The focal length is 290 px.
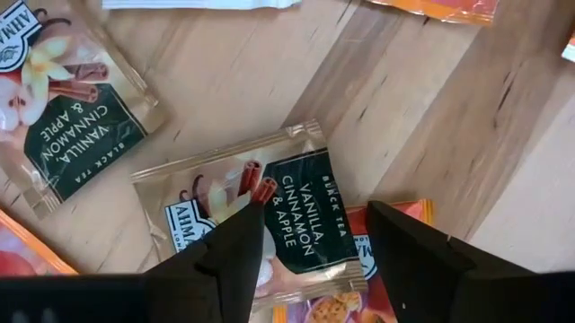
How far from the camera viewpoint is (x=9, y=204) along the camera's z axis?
0.12 metres

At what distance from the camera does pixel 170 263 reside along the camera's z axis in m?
0.06

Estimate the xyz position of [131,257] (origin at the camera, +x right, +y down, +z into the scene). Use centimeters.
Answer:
(-6.4, 3.8, 11.8)

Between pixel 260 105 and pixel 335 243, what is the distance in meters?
0.06

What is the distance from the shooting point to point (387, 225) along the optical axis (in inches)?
3.42

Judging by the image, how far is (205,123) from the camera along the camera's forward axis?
11.2 cm

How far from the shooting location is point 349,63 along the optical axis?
0.359 feet

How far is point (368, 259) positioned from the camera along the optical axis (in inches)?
4.48

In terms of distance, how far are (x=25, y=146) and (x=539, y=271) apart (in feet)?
0.68

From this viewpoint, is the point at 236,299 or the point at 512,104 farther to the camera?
the point at 512,104

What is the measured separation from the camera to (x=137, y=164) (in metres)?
0.11

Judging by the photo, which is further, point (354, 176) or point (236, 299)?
point (354, 176)

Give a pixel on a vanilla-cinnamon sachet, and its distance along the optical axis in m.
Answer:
(269, 215), 0.109 m

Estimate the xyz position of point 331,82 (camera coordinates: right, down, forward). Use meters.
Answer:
(0.015, -0.031, 0.110)

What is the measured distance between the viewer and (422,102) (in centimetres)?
11.0

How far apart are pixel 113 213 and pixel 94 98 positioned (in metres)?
0.05

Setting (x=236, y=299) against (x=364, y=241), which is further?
(x=364, y=241)

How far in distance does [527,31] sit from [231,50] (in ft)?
0.36
